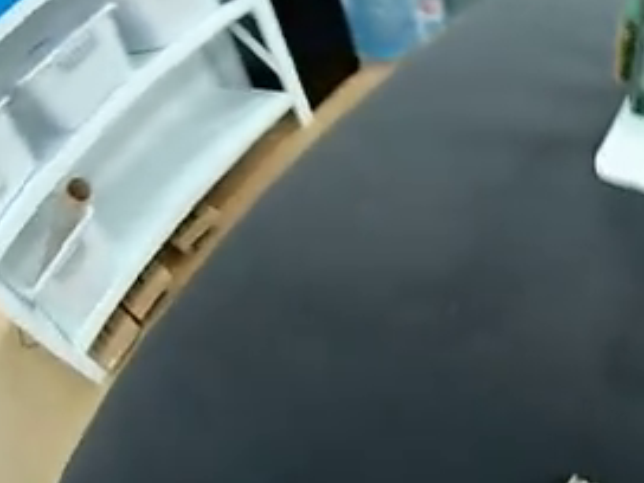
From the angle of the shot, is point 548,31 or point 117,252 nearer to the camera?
point 548,31

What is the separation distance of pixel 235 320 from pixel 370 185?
13.4cm

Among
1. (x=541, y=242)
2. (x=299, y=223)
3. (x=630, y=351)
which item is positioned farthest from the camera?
(x=299, y=223)

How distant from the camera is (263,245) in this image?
1.186 ft

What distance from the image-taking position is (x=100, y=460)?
0.298 meters

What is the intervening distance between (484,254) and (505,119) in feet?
0.458

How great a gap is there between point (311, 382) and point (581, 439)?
0.148 metres

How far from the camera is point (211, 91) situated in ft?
6.529

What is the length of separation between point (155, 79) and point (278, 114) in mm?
529

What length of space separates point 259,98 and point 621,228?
1676 millimetres

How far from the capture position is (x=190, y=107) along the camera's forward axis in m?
1.944

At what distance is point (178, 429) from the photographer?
0.287m

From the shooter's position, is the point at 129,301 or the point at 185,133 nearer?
the point at 129,301

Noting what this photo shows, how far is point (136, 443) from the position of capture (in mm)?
294

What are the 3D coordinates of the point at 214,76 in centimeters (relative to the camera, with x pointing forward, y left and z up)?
(197.2, 48.4, 67.5)

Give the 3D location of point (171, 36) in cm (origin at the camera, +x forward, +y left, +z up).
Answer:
(134.8, 48.4, 59.9)

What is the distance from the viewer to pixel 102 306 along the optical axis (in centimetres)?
139.4

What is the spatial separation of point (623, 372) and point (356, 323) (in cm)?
15.2

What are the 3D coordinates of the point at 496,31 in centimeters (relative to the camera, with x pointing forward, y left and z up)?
(47.3, -16.3, 22.7)

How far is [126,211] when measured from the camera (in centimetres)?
161.7

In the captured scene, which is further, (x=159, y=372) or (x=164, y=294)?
(x=164, y=294)

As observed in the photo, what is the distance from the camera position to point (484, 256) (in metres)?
0.286

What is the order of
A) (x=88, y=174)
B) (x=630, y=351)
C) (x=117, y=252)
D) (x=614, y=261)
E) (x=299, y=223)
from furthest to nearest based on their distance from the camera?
1. (x=88, y=174)
2. (x=117, y=252)
3. (x=299, y=223)
4. (x=614, y=261)
5. (x=630, y=351)
